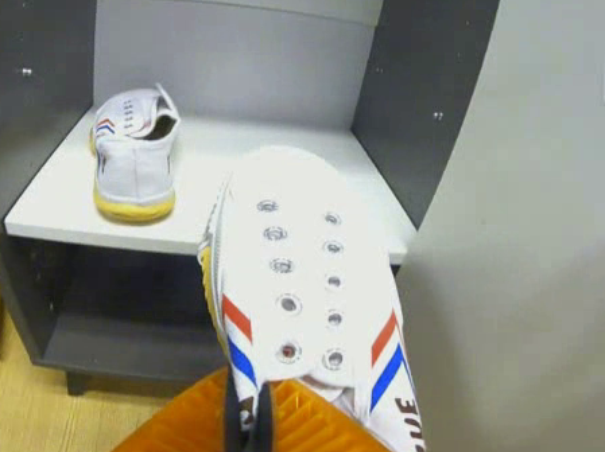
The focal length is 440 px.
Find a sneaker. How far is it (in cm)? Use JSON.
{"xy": [146, 175], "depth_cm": 29.2}
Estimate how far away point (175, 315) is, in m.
0.456
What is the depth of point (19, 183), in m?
0.310
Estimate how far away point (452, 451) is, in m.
0.228
